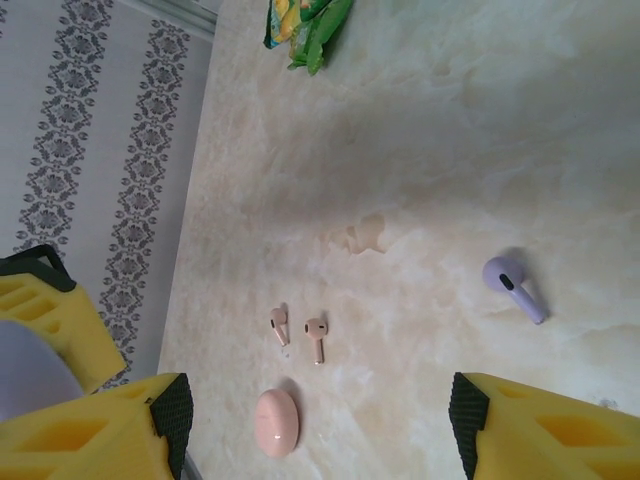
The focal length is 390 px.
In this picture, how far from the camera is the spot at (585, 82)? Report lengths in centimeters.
16.0 cm
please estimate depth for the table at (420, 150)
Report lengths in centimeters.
23.4 cm
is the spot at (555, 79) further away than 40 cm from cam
no
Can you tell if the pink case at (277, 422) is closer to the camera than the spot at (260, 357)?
yes
